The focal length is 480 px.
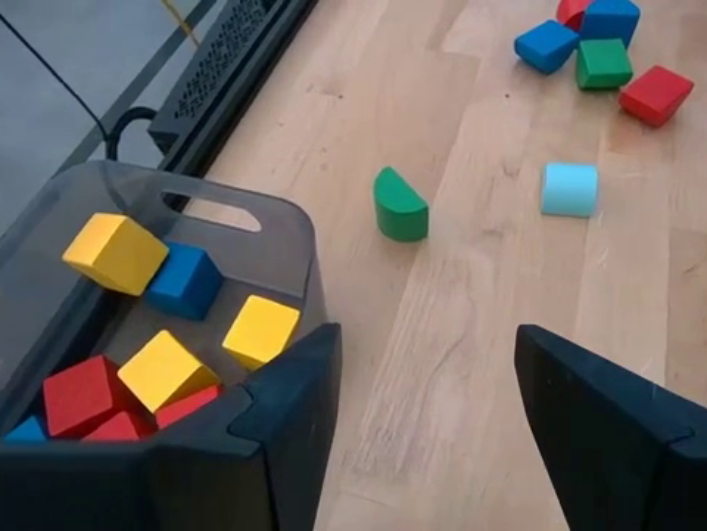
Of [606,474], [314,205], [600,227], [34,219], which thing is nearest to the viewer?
[606,474]

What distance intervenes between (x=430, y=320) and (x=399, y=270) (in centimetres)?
3.7

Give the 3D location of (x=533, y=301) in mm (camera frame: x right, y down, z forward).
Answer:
(100, 20, 258)

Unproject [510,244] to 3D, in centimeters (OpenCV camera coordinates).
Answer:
(9.4, -1.3, 27.9)

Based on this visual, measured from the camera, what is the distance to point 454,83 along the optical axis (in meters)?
0.355

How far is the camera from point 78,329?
267 millimetres

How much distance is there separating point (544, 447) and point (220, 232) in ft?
0.666

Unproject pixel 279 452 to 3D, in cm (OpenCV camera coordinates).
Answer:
(-1.0, 2.5, 6.5)

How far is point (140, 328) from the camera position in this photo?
282 millimetres

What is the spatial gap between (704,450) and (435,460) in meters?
0.186

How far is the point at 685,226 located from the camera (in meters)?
0.269

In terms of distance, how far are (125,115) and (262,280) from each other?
1.123m

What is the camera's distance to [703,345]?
23.3cm

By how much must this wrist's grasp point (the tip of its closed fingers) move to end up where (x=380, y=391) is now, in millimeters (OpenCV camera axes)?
(-3, 45, 137)

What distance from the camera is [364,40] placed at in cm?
39.4

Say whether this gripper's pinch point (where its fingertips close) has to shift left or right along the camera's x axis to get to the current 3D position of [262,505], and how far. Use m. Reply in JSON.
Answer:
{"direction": "left", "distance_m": 0.029}

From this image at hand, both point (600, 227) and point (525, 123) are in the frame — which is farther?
point (525, 123)

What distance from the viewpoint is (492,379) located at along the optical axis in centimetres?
24.0

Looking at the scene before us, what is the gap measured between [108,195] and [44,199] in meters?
0.029

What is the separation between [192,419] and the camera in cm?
6.7

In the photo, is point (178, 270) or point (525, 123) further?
point (525, 123)

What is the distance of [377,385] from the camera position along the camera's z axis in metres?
0.247

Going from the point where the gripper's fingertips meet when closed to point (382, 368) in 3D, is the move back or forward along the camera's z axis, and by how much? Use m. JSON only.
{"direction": "forward", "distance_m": 0.143}

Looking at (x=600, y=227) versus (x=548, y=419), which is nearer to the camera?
(x=548, y=419)

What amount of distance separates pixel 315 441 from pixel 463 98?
316mm

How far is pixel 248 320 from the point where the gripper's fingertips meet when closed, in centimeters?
14.8

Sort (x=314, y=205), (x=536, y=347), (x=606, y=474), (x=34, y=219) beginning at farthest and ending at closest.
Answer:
1. (x=314, y=205)
2. (x=34, y=219)
3. (x=536, y=347)
4. (x=606, y=474)
